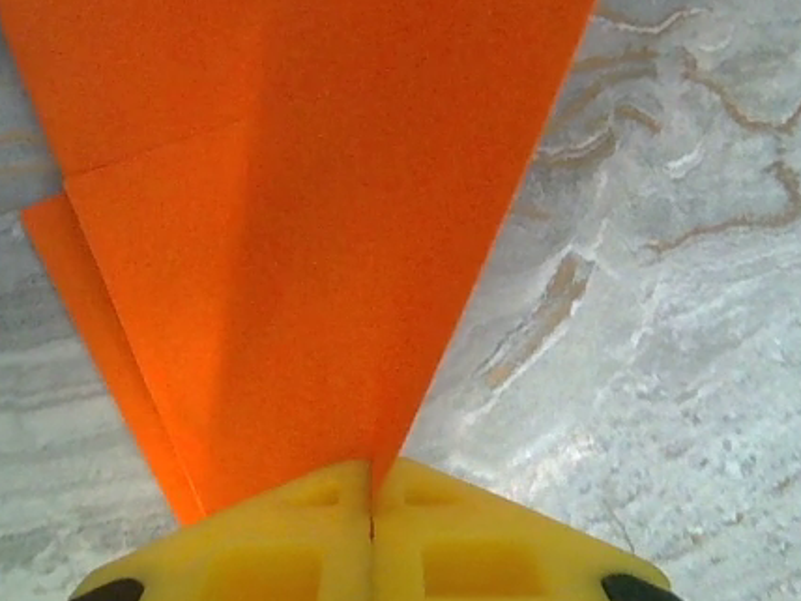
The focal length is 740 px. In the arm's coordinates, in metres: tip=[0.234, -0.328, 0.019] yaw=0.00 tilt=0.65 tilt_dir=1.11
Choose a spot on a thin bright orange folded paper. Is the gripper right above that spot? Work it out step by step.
Thin bright orange folded paper: at (309, 57)
Spot straight below the gripper: (358, 496)
Error right in the image ≈ -0.009 m
Error up in the image ≈ 0.056 m
Image right, in the arm's axes = (cos(yaw), sin(yaw)) = (cos(0.00), sin(0.00)) = (1.000, 0.000)
Image up, in the arm's axes = (-sin(yaw), cos(yaw)) = (0.000, 1.000)
Move = error right × image right + error up × image up = -0.009 × (1.000, 0.000) + 0.056 × (0.000, 1.000) = (-0.009, 0.056) m
Target = tip + move = (0.234, -0.328) + (-0.009, 0.056) = (0.225, -0.272) m
Distance to move = √((-0.009)² + 0.056²) = 0.057 m
Lined up (within 0.02 m)? 0.057 ≥ 0.02, so no
